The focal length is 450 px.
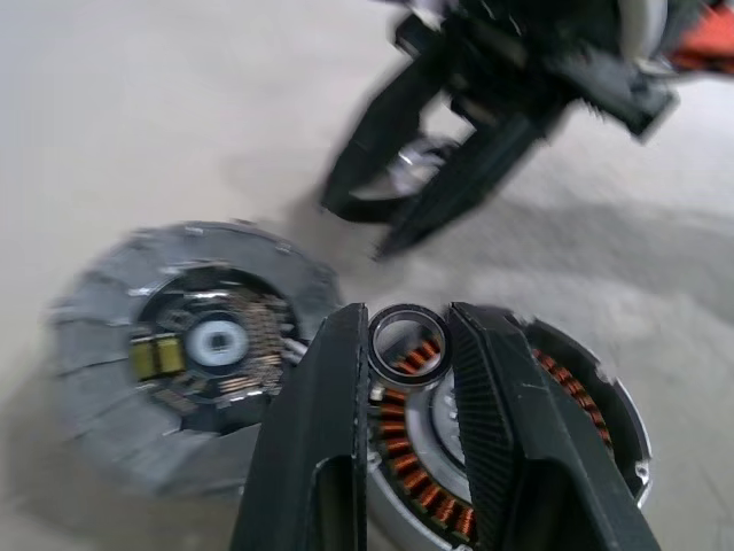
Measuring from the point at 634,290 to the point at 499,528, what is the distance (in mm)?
187

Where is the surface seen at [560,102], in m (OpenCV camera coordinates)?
(0.061, -0.056, 0.142)

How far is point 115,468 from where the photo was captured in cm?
10.3

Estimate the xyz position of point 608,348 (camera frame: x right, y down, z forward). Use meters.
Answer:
(0.101, 0.030, 0.188)

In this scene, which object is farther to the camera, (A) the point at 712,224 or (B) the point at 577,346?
(A) the point at 712,224

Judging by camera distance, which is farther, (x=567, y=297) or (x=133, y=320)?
(x=567, y=297)

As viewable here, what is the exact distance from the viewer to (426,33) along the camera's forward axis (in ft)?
0.56

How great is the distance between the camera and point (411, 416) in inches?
5.29

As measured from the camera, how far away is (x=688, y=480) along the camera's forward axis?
5.87 inches

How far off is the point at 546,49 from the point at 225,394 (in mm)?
141

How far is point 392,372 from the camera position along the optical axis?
0.10 meters

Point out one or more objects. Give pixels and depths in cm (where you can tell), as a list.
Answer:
- motor housing (421, 457): 12.7 cm
- small black ring (403, 342)

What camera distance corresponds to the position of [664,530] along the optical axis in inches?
5.39

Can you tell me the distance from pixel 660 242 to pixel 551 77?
0.489ft

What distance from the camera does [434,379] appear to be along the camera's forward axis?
0.09m

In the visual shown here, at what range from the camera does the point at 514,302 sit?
0.668 ft

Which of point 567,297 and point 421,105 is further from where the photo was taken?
point 567,297

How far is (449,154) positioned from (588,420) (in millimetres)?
98
